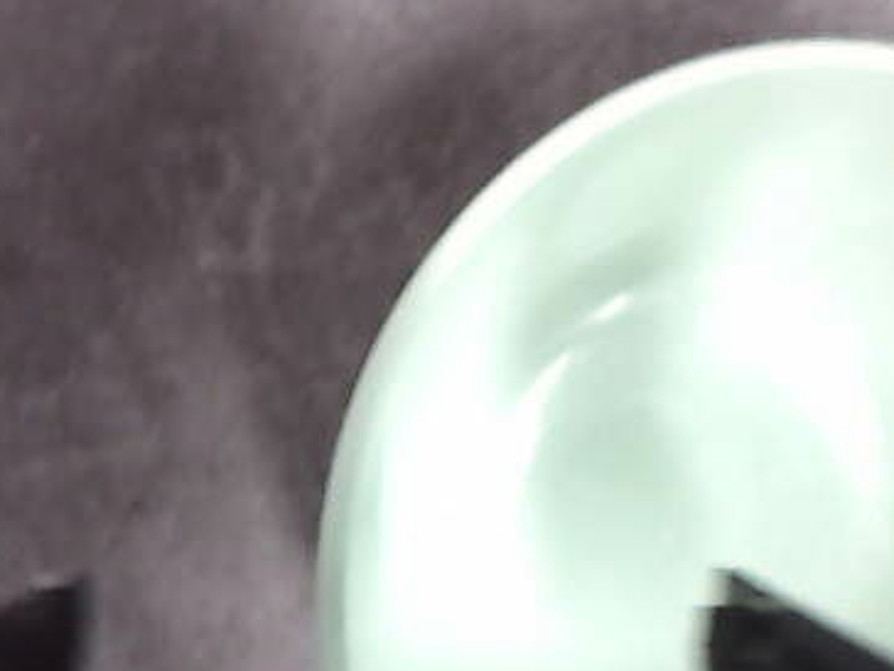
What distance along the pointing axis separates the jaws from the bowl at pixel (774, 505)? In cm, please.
5.7

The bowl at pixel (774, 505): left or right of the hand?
right

